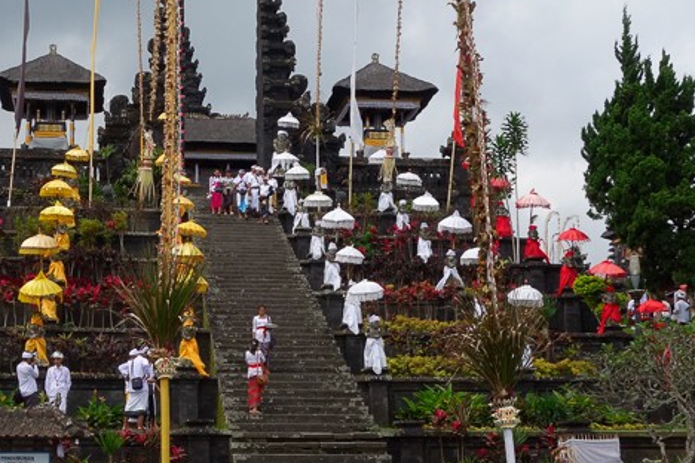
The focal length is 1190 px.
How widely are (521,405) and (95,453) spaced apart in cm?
765

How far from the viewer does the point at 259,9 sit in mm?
47768

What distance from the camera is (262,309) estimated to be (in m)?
23.9

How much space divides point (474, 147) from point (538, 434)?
8549mm

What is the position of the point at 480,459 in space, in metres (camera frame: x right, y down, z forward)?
(2.21, 3.82, 20.27)

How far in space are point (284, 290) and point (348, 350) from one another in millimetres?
4379

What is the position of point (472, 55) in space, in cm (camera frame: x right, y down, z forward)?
(137, -194, 1343)

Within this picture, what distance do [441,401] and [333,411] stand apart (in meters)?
1.98

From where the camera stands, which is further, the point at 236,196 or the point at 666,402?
the point at 236,196

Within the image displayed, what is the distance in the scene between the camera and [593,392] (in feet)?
75.2

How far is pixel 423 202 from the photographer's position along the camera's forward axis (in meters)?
35.1

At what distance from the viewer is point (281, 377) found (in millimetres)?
23293

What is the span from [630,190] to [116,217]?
49.8ft

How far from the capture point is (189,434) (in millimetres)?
18767

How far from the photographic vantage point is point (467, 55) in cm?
1346

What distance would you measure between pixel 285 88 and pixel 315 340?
2183 cm

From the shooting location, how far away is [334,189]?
40530mm

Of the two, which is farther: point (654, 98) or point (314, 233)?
point (654, 98)

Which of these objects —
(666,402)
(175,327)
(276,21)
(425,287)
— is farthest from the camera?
(276,21)

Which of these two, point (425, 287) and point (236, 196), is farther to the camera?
point (236, 196)

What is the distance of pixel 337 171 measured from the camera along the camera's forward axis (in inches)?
1674

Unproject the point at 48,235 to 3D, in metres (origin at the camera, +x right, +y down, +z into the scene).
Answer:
(-6.94, 0.08, 27.19)

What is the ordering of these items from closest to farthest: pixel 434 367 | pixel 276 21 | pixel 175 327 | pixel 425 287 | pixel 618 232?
pixel 175 327, pixel 434 367, pixel 425 287, pixel 618 232, pixel 276 21
